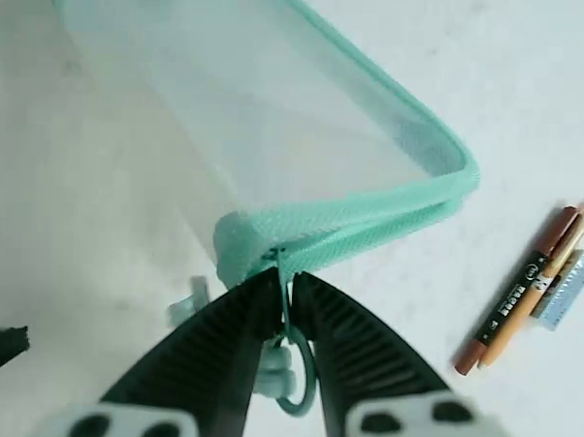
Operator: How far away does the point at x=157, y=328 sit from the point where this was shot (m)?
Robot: 0.282 m
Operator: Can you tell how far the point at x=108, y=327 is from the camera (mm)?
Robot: 277 mm
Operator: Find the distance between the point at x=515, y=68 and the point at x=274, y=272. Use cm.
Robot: 28.6 cm
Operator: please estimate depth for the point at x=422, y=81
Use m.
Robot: 0.296 m
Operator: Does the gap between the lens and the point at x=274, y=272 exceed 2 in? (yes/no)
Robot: Yes
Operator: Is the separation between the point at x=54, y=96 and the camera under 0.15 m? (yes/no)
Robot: No
